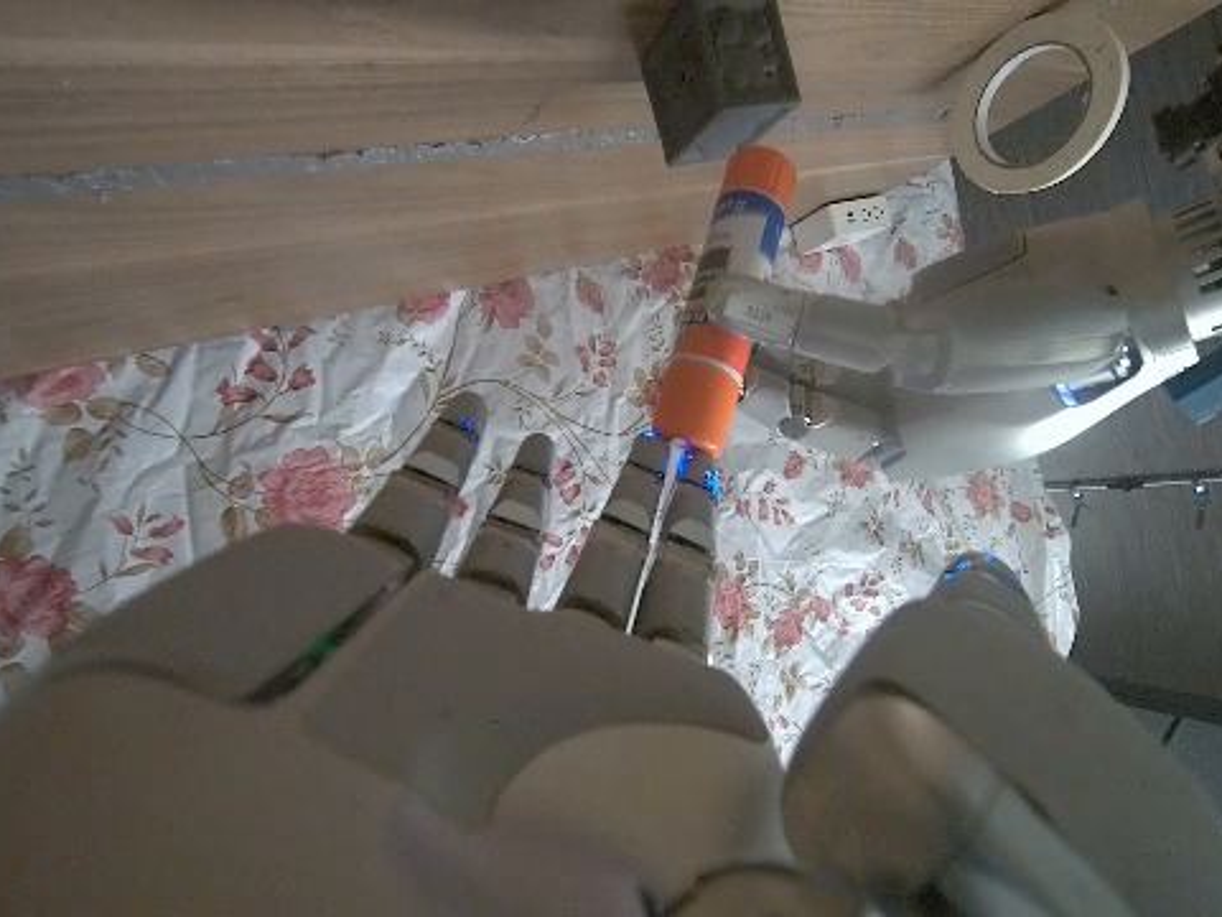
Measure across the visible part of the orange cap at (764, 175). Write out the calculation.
True size: about 2.4 cm
Edge pixels: (726, 165), (795, 183)
Size in the image = sqrt((795 - 726)^2 + (183 - 165)^2) = 71 px
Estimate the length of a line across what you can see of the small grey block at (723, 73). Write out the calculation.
True size: about 7.1 cm
Edge pixels: (650, 93), (788, 57)
Size in the image = sqrt((788 - 650)^2 + (93 - 57)^2) = 143 px
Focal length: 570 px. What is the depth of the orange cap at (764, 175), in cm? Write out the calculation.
Distance = focal length * true size / size in the image = 570 * 2.4 / 71 = 19.3 cm
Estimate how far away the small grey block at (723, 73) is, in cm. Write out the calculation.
Distance = focal length * true size / size in the image = 570 * 7.1 / 143 = 28.3 cm
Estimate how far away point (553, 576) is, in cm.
60.9
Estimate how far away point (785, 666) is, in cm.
73.2
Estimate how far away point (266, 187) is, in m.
0.303
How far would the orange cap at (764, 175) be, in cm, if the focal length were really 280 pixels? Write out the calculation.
Distance = focal length * true size / size in the image = 280 * 2.4 / 71 = 9.5 cm
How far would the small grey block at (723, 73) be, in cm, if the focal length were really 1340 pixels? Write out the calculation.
Distance = focal length * true size / size in the image = 1340 * 7.1 / 143 = 66.5 cm
